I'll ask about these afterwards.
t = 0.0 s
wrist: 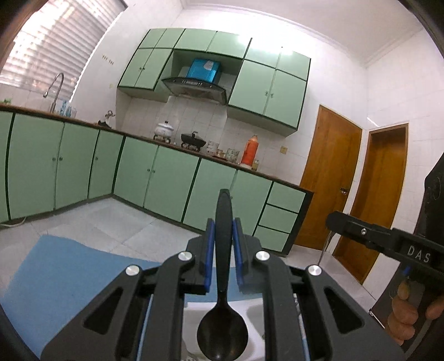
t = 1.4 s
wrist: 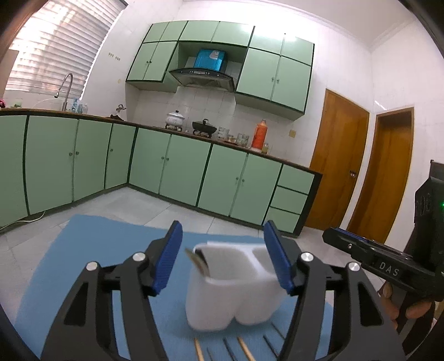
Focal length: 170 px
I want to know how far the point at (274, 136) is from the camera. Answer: approximately 7 feet
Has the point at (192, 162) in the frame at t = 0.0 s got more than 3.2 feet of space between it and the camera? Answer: yes
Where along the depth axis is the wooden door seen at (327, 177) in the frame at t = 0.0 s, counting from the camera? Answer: approximately 7 feet
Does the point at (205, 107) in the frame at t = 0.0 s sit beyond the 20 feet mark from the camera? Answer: no
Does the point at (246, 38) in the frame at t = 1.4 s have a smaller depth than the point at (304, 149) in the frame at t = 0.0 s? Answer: yes
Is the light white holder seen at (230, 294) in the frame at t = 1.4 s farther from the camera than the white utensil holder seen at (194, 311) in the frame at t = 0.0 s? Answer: yes
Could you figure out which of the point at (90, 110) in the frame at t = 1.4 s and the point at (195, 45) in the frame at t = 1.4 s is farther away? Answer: the point at (195, 45) in the frame at t = 1.4 s
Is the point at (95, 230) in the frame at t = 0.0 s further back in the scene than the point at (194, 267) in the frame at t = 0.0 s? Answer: yes
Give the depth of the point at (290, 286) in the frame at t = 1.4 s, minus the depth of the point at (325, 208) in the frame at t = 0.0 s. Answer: -7 feet
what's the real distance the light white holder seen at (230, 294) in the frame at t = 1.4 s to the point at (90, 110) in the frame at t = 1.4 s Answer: approximately 7 feet
